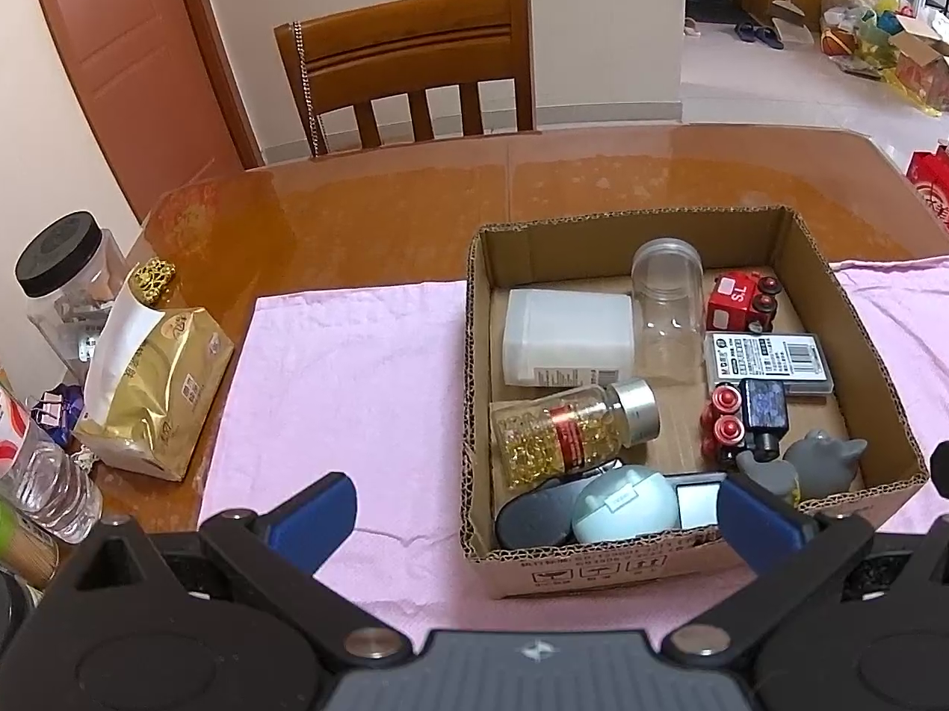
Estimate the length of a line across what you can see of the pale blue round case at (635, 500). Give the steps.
True size ≈ 5.7 cm
Edges: (572, 513), (676, 492)
Size in pixels = sqrt((676 - 572)^2 + (513 - 492)^2) = 106 px
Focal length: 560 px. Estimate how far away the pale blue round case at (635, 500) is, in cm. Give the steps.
Distance from the camera = focal length * true size / size in pixels = 560 * 5.7 / 106 = 30.1 cm
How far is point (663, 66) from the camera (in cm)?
196.8
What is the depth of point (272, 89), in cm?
189.6
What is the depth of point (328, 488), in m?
0.122
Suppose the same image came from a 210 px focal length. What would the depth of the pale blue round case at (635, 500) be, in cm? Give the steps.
Distance from the camera = focal length * true size / size in pixels = 210 * 5.7 / 106 = 11.3 cm
